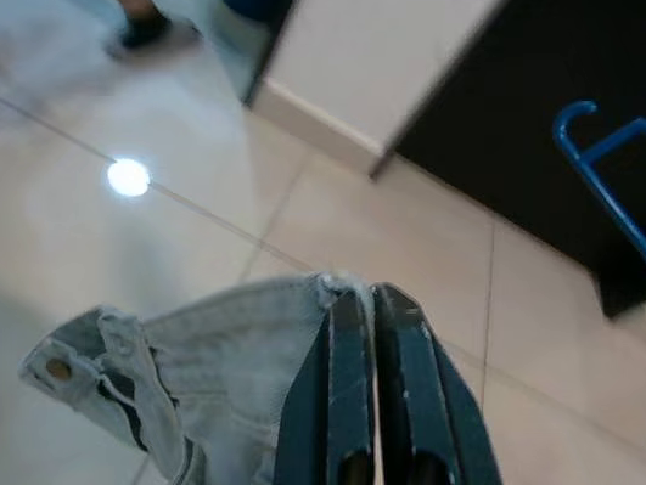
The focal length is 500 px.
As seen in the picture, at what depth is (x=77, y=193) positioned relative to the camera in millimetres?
876

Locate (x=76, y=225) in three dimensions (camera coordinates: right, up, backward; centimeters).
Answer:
(-42.2, 2.9, -85.0)

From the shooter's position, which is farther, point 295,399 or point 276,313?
point 276,313

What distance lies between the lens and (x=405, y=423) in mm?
72

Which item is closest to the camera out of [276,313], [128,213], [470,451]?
[470,451]

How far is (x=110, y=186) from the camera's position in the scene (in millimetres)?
905

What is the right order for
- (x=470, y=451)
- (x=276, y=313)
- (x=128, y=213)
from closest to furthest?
(x=470, y=451) < (x=276, y=313) < (x=128, y=213)

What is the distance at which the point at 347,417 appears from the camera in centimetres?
7.2

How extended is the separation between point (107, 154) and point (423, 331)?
3.149ft

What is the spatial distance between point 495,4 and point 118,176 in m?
0.750

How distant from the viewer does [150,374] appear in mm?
199

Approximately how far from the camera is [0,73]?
0.927m

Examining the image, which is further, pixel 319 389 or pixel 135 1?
pixel 135 1

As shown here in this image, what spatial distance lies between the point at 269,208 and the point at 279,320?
90.2 centimetres

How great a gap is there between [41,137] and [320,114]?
1.823 ft

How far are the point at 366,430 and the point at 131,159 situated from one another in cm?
97.4

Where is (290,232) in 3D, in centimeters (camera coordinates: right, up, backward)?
(-6.8, 2.0, -102.1)

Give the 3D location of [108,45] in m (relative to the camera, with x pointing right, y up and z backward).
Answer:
(-0.461, 0.424, -1.059)

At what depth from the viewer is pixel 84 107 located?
0.963m

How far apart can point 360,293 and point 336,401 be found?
0.034m

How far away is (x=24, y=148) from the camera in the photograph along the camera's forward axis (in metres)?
0.878

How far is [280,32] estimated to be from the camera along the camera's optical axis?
100.3cm
